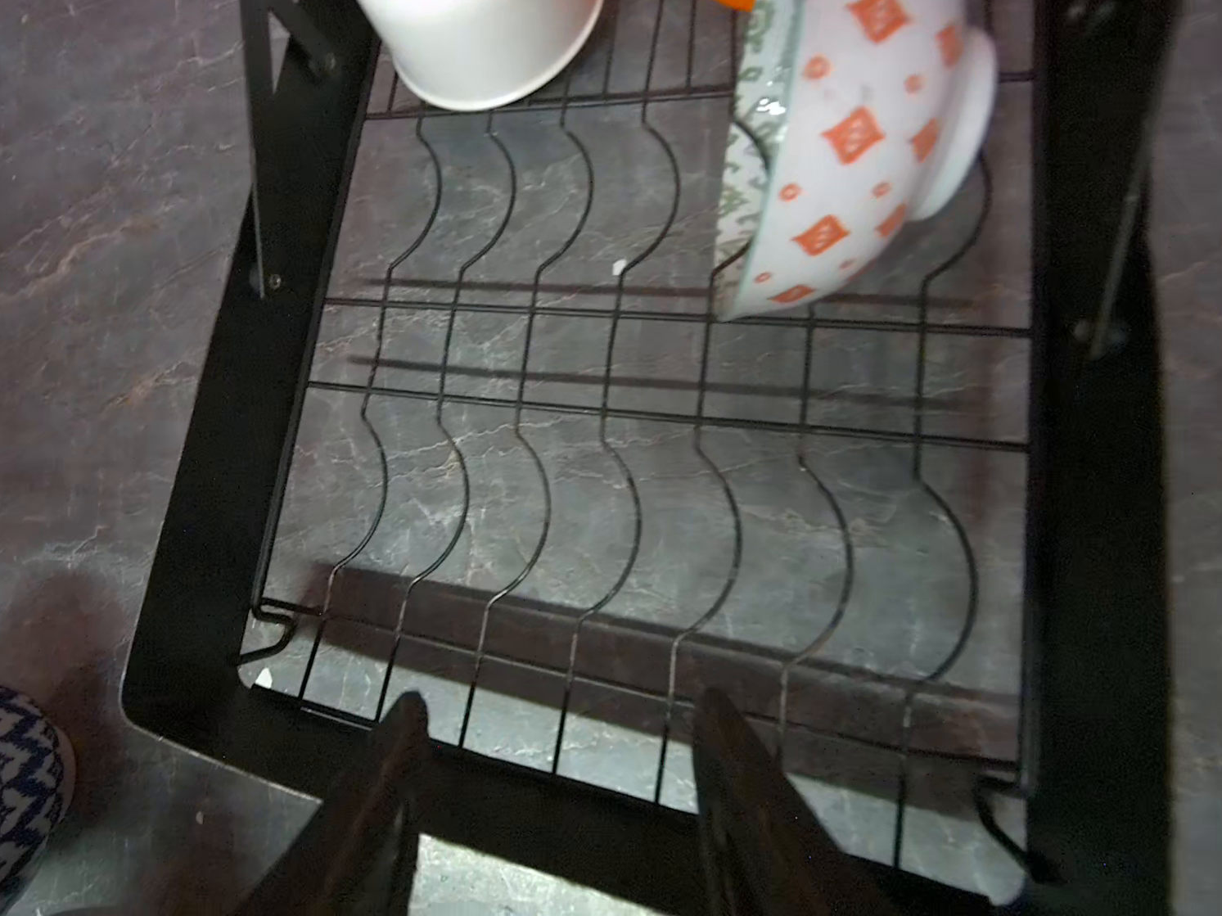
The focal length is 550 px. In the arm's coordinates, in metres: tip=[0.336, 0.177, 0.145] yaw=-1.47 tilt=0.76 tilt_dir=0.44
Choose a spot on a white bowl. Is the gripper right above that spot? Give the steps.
White bowl: pixel (473, 10)
Spot straight below the gripper: (647, 630)
Offset right in the image ≈ -0.044 m
Offset up in the image ≈ 0.212 m
Image right, in the arm's axes = (cos(yaw), sin(yaw)) = (cos(-1.47), sin(-1.47)) = (0.101, -0.995)
Image up, in the arm's axes = (-sin(yaw), cos(yaw)) = (0.995, 0.101)
Move = offset right · image right + offset up · image up = -0.044 · (0.101, -0.995) + 0.212 · (0.995, 0.101) = (0.206, 0.065) m
Goal = tip + move = (0.336, 0.177) + (0.206, 0.065) = (0.542, 0.242) m
Length of the move = √(0.206² + 0.065²) = 0.216 m
Lined up (within 0.02 m)? 0.216 ≥ 0.02, so no
